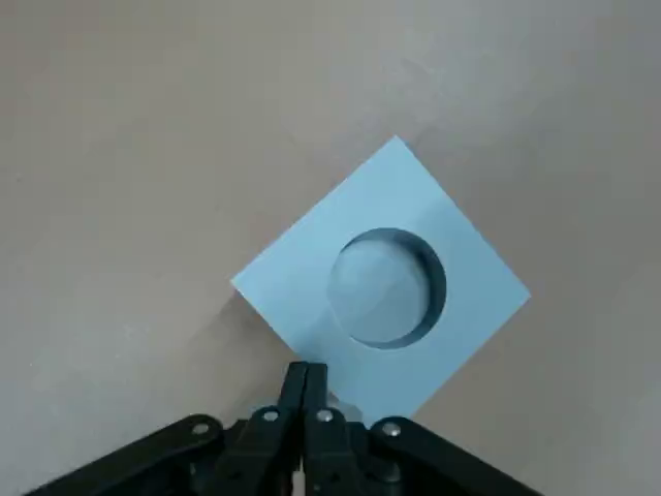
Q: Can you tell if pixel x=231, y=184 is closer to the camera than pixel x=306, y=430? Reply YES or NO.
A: NO.
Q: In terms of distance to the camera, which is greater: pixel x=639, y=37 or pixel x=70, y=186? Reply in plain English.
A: Of the pair pixel x=639, y=37 and pixel x=70, y=186, the one farther out is pixel x=639, y=37.
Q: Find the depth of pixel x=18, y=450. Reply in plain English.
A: The camera sees pixel x=18, y=450 at a depth of 8.7 inches.
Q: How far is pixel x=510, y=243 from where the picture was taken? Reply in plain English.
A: In this image, the depth of pixel x=510, y=243 is roughly 10.2 inches.
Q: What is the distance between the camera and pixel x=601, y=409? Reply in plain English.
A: In this image, the depth of pixel x=601, y=409 is roughly 10.4 inches.
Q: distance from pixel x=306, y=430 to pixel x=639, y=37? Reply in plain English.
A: Straight-line distance, pixel x=306, y=430 to pixel x=639, y=37: 13.1 inches.
